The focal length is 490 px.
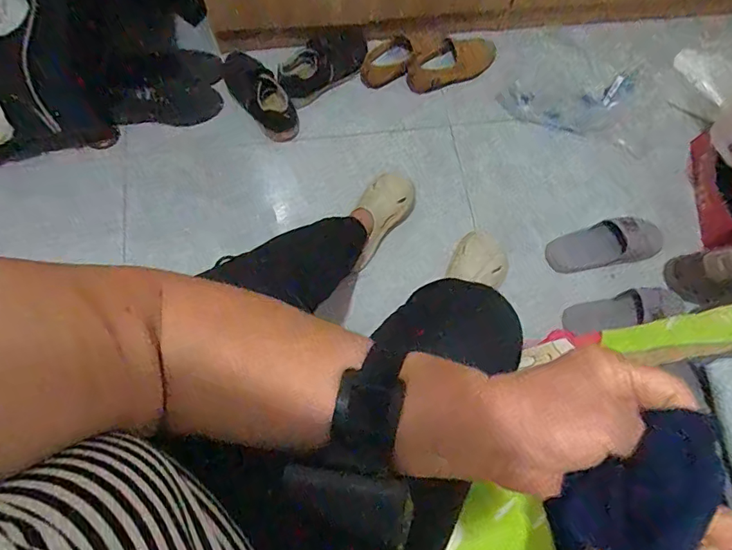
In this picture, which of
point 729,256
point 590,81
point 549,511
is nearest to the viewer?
point 549,511

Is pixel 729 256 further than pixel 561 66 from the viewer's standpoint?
No

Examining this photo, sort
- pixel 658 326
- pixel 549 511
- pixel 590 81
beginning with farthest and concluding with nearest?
pixel 590 81
pixel 658 326
pixel 549 511

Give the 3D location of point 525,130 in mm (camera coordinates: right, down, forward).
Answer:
(401, -364, 1228)

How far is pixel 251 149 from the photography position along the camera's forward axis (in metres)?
1.180

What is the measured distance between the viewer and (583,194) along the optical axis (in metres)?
1.286

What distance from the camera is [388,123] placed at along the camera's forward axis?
1.256m

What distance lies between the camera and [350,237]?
1.045 metres

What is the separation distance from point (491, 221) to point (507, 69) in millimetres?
389

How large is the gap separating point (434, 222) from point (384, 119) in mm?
295

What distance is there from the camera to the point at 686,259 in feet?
3.730

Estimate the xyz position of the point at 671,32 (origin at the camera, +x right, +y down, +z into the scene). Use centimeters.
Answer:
(78.0, -61.8, 124.2)

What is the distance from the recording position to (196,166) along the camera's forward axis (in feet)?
3.818

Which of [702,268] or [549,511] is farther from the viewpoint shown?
[702,268]

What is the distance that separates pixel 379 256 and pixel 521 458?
1.059 meters

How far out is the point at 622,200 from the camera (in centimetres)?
127.1

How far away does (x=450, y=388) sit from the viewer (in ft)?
0.837

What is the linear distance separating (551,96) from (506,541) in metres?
1.085

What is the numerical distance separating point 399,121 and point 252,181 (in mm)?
404

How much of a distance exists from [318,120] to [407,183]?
0.334 metres

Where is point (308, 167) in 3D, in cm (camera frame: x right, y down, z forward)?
(-14.6, -27.3, 123.3)

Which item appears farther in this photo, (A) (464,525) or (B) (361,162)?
(B) (361,162)

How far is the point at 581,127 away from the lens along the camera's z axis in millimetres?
1225
